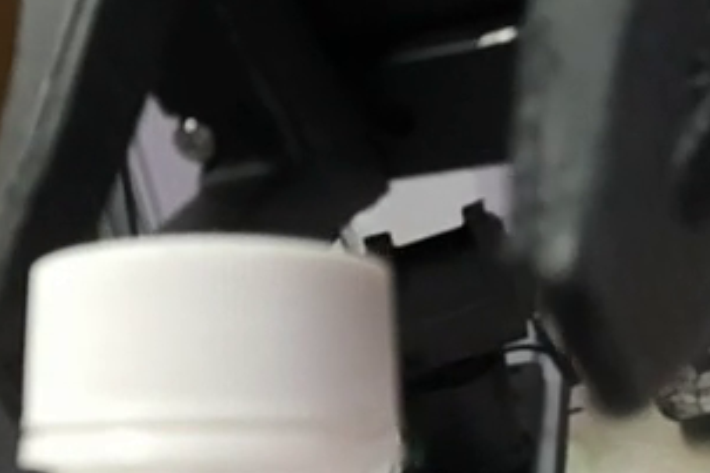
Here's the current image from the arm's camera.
To get rid of the round white cap at (202, 333) with a single half-width crop, which side should I cut away, right or left?
=> left
To bring the round white cap at (202, 333) to the middle of the view, should the viewport pan right or left?
=> left
